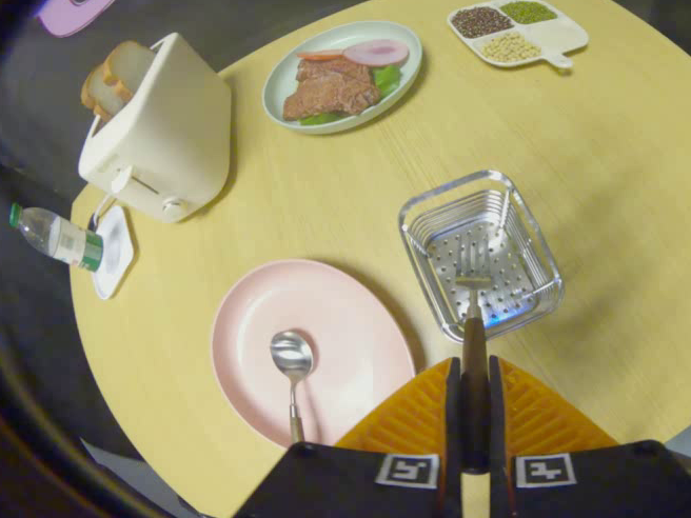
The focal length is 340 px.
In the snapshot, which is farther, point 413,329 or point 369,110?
point 369,110

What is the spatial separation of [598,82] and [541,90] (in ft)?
0.25

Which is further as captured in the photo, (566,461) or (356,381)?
(356,381)

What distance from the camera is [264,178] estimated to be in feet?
1.24

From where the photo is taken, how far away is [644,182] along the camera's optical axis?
22.6 centimetres

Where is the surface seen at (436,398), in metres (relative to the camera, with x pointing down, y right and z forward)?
(0.056, 0.027, 0.108)

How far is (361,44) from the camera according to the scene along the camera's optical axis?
1.203 feet

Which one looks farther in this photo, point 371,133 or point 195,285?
point 195,285

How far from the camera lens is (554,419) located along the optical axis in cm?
8.0

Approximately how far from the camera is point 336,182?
0.34m

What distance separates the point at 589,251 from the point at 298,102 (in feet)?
1.15

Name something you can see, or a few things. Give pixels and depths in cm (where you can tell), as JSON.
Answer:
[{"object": "pink plate", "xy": [348, 331], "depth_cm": 29.5}, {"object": "wire cutlery holder", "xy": [432, 252]}, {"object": "water bottle", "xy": [53, 236]}, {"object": "cream toaster", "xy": [163, 125]}, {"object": "yellow wooden table", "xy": [643, 152], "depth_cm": 23.1}, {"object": "spoon", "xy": [292, 367], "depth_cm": 30.4}]

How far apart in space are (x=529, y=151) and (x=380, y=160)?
0.485 feet

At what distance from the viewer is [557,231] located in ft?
0.83

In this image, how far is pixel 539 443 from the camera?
0.231 ft

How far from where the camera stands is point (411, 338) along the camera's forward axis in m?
0.28

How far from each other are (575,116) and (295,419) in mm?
437

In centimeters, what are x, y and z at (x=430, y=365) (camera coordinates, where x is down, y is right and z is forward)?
(10.3, 6.4, 27.1)
